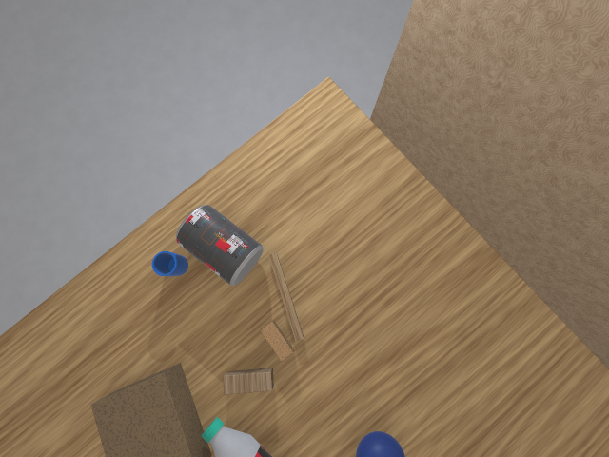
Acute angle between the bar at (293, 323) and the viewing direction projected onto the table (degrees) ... 14°
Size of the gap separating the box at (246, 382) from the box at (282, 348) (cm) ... 2 cm
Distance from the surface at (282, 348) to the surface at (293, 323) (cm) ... 4 cm
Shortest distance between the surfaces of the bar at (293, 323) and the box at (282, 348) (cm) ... 1 cm
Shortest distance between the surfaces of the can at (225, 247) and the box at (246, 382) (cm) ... 13 cm
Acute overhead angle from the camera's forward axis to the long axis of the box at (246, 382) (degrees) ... 90°
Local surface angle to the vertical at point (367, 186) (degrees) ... 90°
